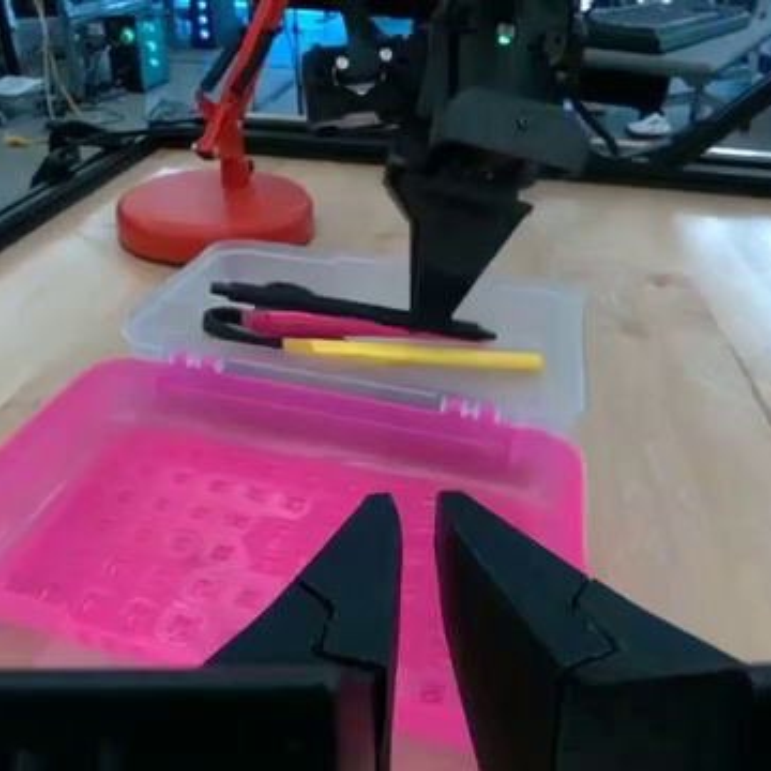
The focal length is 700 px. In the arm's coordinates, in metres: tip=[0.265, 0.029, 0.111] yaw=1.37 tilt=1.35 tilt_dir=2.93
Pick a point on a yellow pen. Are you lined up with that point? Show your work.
Yellow pen: pixel (414, 354)
Where the gripper would land if lowered vertically: below the image
Offset right in the image: about 0.032 m
Offset up in the image: about 0.248 m
Image right, in the arm's axes = (cos(yaw), sin(yaw)) = (cos(1.37), sin(1.37)) = (0.199, 0.980)
Image up, in the arm's axes = (-sin(yaw), cos(yaw)) = (-0.980, 0.199)
Move = offset right * image right + offset up * image up = 0.032 * (0.199, 0.980) + 0.248 * (-0.980, 0.199) = (-0.237, 0.081) m
Goal = tip + move = (0.265, 0.029) + (-0.237, 0.081) = (0.028, 0.110) m
Length of the move = sqrt((-0.237)^2 + 0.081^2) = 0.250 m
Lined up (within 0.02 m)? 0.250 >= 0.02, so no
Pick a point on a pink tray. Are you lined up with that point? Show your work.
Pink tray: pixel (148, 512)
Where the gripper would land if lowered vertically: below the image
Offset right in the image: about -0.090 m
Offset up in the image: about 0.142 m
Image right, in the arm's axes = (cos(yaw), sin(yaw)) = (cos(1.37), sin(1.37)) = (0.199, 0.980)
Image up, in the arm's axes = (-sin(yaw), cos(yaw)) = (-0.980, 0.199)
Move = offset right * image right + offset up * image up = -0.090 * (0.199, 0.980) + 0.142 * (-0.980, 0.199) = (-0.157, -0.060) m
Goal = tip + move = (0.265, 0.029) + (-0.157, -0.060) = (0.108, -0.031) m
Length of the move = sqrt((-0.157)^2 + (-0.060)^2) = 0.168 m
Lined up (within 0.02 m)? 0.168 >= 0.02, so no
